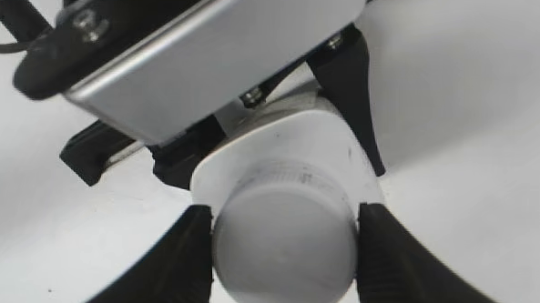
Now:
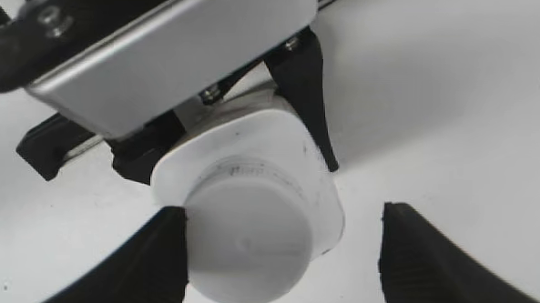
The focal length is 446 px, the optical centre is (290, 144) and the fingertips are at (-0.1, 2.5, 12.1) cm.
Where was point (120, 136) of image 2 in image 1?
[161, 141]
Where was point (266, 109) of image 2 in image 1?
[308, 110]
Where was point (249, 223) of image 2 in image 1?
[288, 232]
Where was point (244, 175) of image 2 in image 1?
[284, 180]
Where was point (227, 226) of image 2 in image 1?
[266, 235]
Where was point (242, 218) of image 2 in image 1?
[282, 227]
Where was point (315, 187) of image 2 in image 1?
[360, 193]
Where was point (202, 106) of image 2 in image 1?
[244, 110]
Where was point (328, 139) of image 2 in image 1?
[374, 141]
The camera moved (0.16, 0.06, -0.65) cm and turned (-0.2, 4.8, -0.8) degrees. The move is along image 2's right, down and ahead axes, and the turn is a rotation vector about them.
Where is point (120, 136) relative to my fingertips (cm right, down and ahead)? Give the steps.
Same point in image 1: (161, 141)
Lens distortion: small
Without the rotation = (161, 141) rotated by (0.2, -4.8, 0.8) degrees = (119, 137)
Shift in x = 119 − 120 = -1 px, too small to triangulate
Estimated depth ≈ 10.9 cm
Right of the camera = (x − centre x) × depth ÷ focal length = (120 − 290) × 10.9 ÷ 446 = -4.2 cm
Down from the camera = (y − centre y) × depth ÷ focal length = (136 − 144) × 10.9 ÷ 446 = -0.2 cm
Offset = (right, down, depth) − fingertips = (-4.2, -0.2, 10.9) − (-0.1, 2.5, 12.1) = (-4.1, -2.7, -1.2) cm
Between the fingers? no
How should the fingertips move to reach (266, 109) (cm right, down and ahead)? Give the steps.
Same point in image 1: (308, 110)
Lens distortion: small
Without the rotation = (308, 110) rotated by (0.2, -4.8, 0.8) degrees = (271, 108)
Shift in x = 271 − 266 = 5 px, too small to triangulate
Estimated depth ≈ 14.6 cm
Right of the camera = (x − centre x) × depth ÷ focal length = (266 − 290) × 14.6 ÷ 446 = -0.8 cm
Down from the camera = (y − centre y) × depth ÷ focal length = (109 − 144) × 14.6 ÷ 446 = -1.1 cm
Offset = (right, down, depth) − fingertips = (-0.8, -1.1, 14.6) − (-0.1, 2.5, 12.1) = (-0.7, -3.6, 2.5) cm
Between the fingers? no
